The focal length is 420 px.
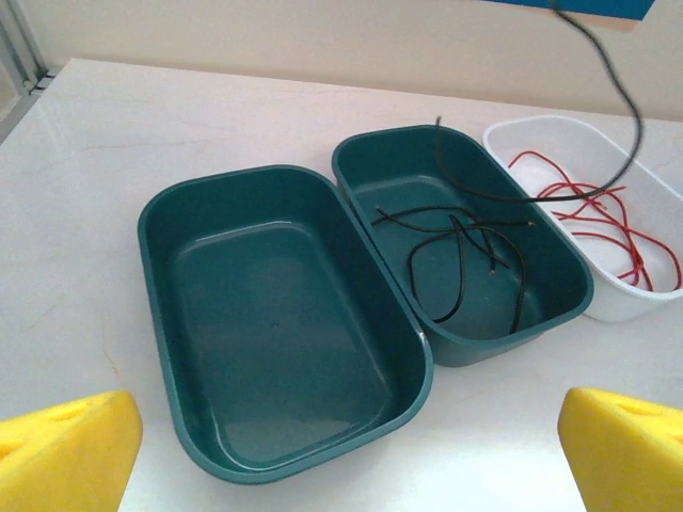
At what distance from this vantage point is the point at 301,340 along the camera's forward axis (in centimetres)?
33.8

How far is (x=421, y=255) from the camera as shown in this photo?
411 millimetres

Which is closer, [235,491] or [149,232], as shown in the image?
[235,491]

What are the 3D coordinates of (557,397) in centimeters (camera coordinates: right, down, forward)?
(17.4, 11.5, 33.7)

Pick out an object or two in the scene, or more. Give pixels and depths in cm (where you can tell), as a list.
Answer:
- black cable (639,126)
- pale table (160,117): 50.2 cm
- dark teal plastic tray (160,229): 33.9 cm
- white plastic tray (555,130): 50.0 cm

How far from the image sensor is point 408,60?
58.2cm

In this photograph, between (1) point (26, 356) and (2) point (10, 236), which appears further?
(2) point (10, 236)

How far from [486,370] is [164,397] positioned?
251 mm

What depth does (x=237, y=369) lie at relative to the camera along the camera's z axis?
31.7cm

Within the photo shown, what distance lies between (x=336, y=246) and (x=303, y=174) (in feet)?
0.23

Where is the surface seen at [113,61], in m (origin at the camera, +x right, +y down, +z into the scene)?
(-0.314, -0.267, 0.571)

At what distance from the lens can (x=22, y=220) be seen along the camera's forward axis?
0.38m

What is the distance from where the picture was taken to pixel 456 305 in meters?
0.38

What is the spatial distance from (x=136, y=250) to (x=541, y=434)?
372mm

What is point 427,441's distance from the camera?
11.96 inches

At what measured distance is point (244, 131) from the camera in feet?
1.65

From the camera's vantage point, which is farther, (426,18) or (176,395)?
(426,18)

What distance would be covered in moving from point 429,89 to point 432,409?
1.552ft
